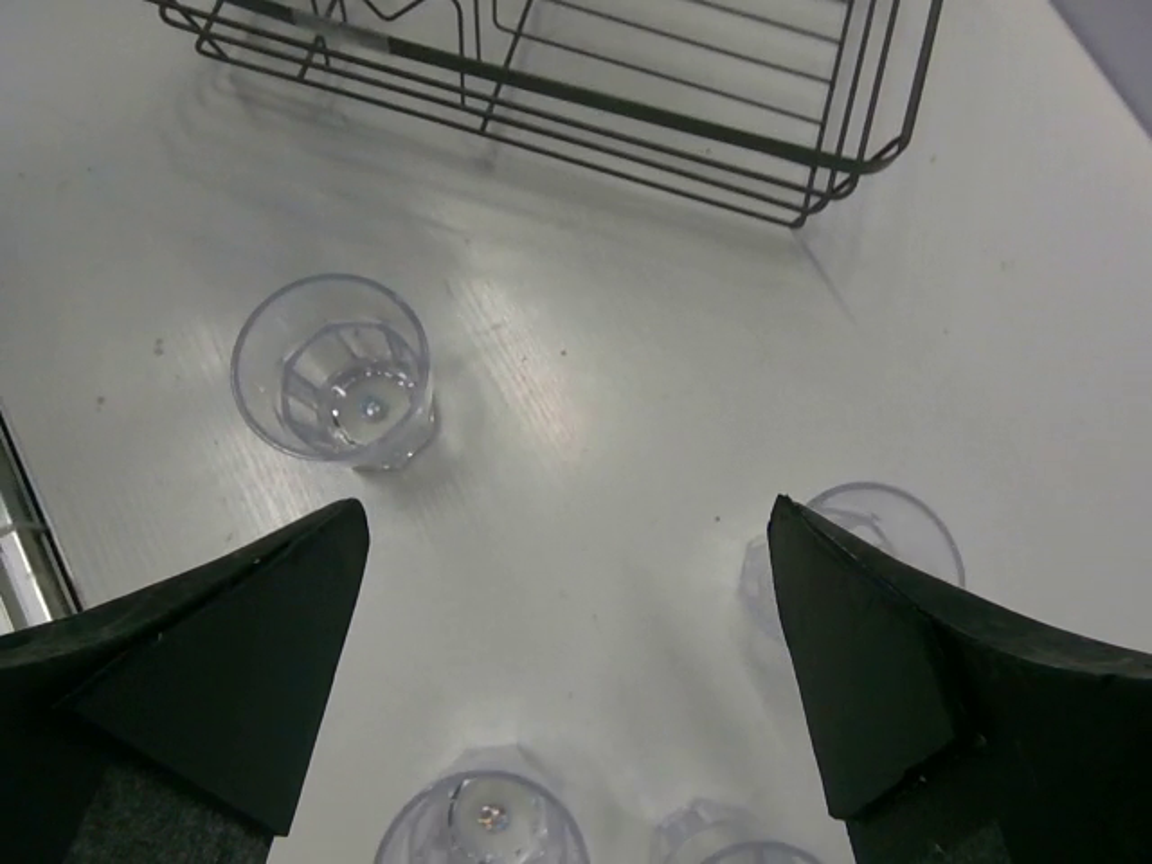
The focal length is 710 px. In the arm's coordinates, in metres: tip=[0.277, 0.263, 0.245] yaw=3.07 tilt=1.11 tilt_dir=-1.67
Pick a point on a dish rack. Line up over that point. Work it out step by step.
Dish rack: at (753, 108)
Spot straight below the gripper: (554, 564)
Error right in the picture ~ 0.119 m
Error up in the picture ~ 0.281 m
Picture right, in the arm's axes = (cos(yaw), sin(yaw)) = (cos(3.07), sin(3.07)) = (-0.997, 0.072)
Picture up, in the arm's axes = (-sin(yaw), cos(yaw)) = (-0.072, -0.997)
Move = error right * picture right + error up * picture up = 0.119 * (-0.997, 0.072) + 0.281 * (-0.072, -0.997) = (-0.139, -0.272) m
New position = tip + move = (0.277, 0.263) + (-0.139, -0.272) = (0.138, -0.009) m
Length of the move = sqrt((-0.139)**2 + (-0.272)**2) = 0.305 m
Lined up before the move (within 0.02 m)? 0.305 >= 0.02, so no
